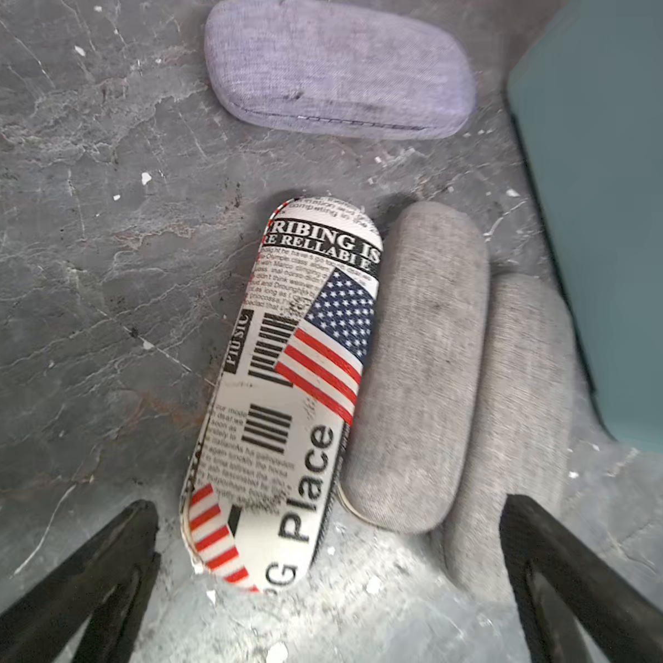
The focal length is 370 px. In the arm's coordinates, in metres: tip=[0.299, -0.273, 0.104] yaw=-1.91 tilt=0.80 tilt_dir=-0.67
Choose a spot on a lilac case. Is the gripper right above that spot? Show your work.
Lilac case: pixel (337, 68)
Spot straight below the gripper: (288, 495)
Gap right in the picture ≈ 0.017 m
Gap up in the picture ≈ 0.189 m
Picture right, in the arm's axes = (cos(yaw), sin(yaw)) = (cos(-1.91), sin(-1.91)) = (-0.333, -0.943)
Picture up, in the arm's axes = (-sin(yaw), cos(yaw)) = (0.943, -0.333)
Move = gap right * picture right + gap up * picture up = 0.017 * (-0.333, -0.943) + 0.189 * (0.943, -0.333) = (0.173, -0.079) m
Goal = tip + move = (0.299, -0.273) + (0.173, -0.079) = (0.472, -0.352) m
Length of the move = sqrt(0.173^2 + (-0.079)^2) = 0.190 m
Lined up (within 0.02 m)? 0.190 >= 0.02, so no
